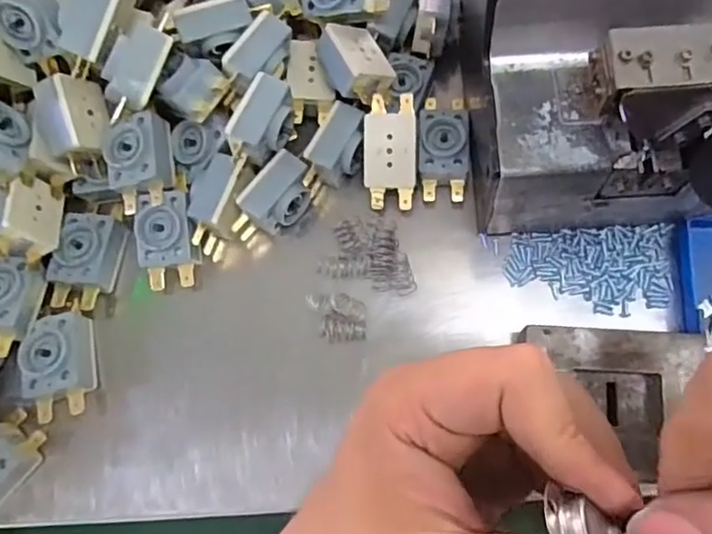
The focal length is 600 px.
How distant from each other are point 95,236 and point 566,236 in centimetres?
23.7

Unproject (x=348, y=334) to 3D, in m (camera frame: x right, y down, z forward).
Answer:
(-0.002, 0.032, 0.290)

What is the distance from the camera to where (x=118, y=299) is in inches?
12.80

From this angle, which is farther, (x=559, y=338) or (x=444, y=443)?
(x=559, y=338)

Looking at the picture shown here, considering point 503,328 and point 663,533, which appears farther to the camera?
point 503,328

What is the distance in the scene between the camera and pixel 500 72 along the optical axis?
0.242m

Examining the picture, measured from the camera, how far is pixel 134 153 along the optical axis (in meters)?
0.299

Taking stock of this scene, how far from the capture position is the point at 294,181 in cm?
30.2

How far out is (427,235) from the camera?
31.2 cm

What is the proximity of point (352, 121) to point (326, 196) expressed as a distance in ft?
0.143

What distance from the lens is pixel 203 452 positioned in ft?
0.966

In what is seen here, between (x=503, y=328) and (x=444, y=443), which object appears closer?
(x=444, y=443)

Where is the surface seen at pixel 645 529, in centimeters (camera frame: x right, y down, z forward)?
(6.6, 6.0, 13.2)

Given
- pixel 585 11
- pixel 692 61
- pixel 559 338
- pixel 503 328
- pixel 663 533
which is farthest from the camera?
pixel 503 328

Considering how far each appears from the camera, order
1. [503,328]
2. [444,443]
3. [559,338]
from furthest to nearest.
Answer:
[503,328] → [559,338] → [444,443]

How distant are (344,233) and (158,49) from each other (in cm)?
12.5

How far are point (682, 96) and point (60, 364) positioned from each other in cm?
29.4

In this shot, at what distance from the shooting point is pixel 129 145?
30.0 cm

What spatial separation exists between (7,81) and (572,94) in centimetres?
26.5

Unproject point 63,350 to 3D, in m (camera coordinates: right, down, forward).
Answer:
(-0.135, 0.038, 0.295)

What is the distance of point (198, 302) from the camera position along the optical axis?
0.321 m

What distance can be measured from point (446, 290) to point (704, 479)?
7.20 inches

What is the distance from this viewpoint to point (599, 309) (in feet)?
0.940
